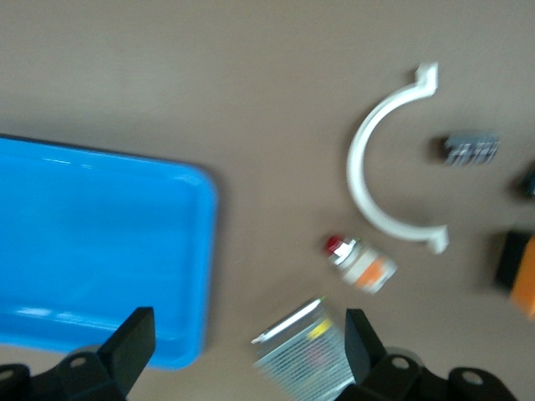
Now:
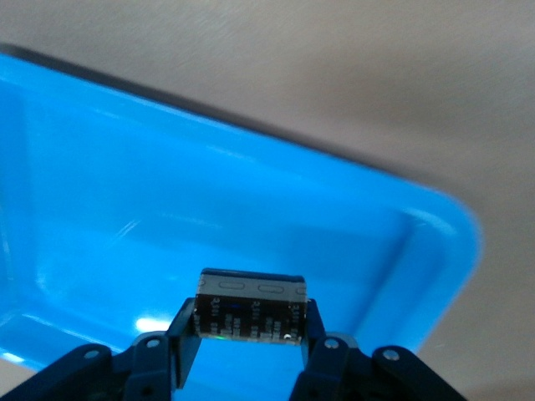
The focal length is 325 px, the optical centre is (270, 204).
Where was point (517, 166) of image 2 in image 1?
[232, 151]
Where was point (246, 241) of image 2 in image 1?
[117, 217]
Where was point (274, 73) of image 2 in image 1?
[110, 125]
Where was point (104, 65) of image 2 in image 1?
[24, 133]
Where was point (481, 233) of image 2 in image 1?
[231, 187]
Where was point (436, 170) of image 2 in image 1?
[198, 159]
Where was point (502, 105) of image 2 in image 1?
[214, 124]
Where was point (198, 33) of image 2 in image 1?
[71, 112]
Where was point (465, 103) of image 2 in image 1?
[198, 126]
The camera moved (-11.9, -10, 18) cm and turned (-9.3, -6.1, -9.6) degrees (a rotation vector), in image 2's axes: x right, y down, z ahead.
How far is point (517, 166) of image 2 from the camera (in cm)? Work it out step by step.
Match in image 1: (232, 151)
Lens distortion: small
Without the rotation = (232, 151) rotated by (9.3, 6.1, 9.6) degrees = (280, 93)
Disparity in x = 280 - 517 = -237 px
Pixels from centre = 280 - 270 = 10 px
Depth = (focal length · move right - pixels from centre · move ahead) / disparity = (325 · (-11.9) - 10 · 18) / (-237) = (-3867.5 - 180) / (-237) = -4047.5 / (-237) = 17.1 cm
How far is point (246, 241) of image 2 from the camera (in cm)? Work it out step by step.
Match in image 1: (117, 217)
Lens distortion: small
Without the rotation = (117, 217) rotated by (9.3, 6.1, 9.6) degrees = (160, 143)
Disparity in y = 143 - 241 = -98 px
Pixels from centre = 143 - 204 = -61 px
Depth = (focal length · move down - pixels from centre · move ahead) / disparity = (325 · (-10) - (-61) · 18) / (-98) = (-3250 - (-1098)) / (-98) = -2152 / (-98) = 22.0 cm
